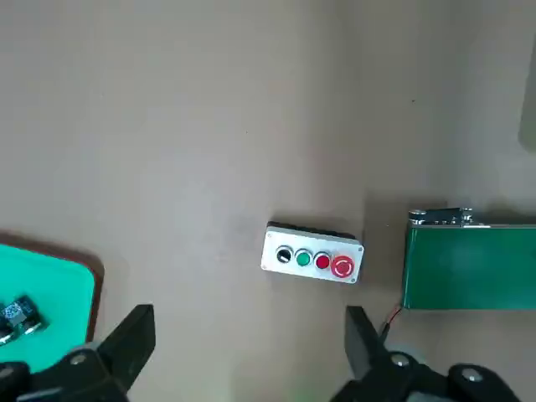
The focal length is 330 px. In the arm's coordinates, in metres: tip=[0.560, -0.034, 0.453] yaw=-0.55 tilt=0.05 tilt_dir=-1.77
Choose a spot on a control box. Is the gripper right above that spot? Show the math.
Control box: pixel (311, 256)
Going straight down, the gripper lands at: (264, 190)
Offset right in the image ≈ 0.080 m
Offset up in the image ≈ -0.104 m
Image right, in the arm's axes = (cos(yaw), sin(yaw)) = (cos(-0.55), sin(-0.55)) = (0.853, -0.523)
Image up, in the arm's axes = (-sin(yaw), cos(yaw)) = (0.523, 0.853)
Move = offset right × image right + offset up × image up = 0.080 × (0.853, -0.523) + (-0.104) × (0.523, 0.853) = (0.014, -0.131) m
Goal = tip + move = (0.560, -0.034) + (0.014, -0.131) = (0.574, -0.165) m
Length of the move = √(0.014² + (-0.131)²) = 0.132 m
Lined up (within 0.02 m)? 0.132 ≥ 0.02, so no
